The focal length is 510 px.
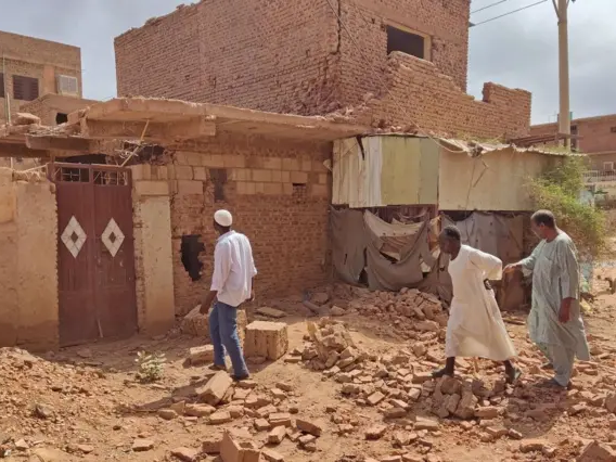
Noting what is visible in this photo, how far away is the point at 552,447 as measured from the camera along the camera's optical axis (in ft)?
13.2

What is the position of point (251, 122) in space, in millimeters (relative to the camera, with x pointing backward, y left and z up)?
(-7539, 832, 1595)

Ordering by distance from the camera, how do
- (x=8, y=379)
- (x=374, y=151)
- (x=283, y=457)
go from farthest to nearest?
(x=374, y=151) → (x=8, y=379) → (x=283, y=457)

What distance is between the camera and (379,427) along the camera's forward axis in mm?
4434

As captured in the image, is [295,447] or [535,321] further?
[535,321]

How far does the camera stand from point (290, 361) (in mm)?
6175

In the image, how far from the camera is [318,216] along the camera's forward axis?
9764 millimetres

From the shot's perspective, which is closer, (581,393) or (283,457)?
(283,457)

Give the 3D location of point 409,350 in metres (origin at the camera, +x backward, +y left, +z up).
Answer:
(-6.61, -1.31, -1.54)

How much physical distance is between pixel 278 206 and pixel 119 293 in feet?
10.2

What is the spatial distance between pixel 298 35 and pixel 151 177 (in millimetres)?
4473

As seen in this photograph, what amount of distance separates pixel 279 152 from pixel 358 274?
8.65 feet

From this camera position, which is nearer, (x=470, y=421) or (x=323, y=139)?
(x=470, y=421)

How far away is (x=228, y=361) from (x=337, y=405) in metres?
1.64

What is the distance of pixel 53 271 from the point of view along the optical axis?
21.7ft

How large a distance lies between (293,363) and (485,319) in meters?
2.33

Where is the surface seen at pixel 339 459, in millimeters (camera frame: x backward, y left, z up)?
(-4052, -253, -1800)

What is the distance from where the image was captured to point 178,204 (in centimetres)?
789

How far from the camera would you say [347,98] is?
9.69 meters

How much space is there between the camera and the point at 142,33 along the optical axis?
1389 centimetres

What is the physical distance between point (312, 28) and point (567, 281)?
694 cm

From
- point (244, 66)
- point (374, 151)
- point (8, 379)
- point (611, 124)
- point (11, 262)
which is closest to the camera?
point (8, 379)

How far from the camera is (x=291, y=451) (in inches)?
165
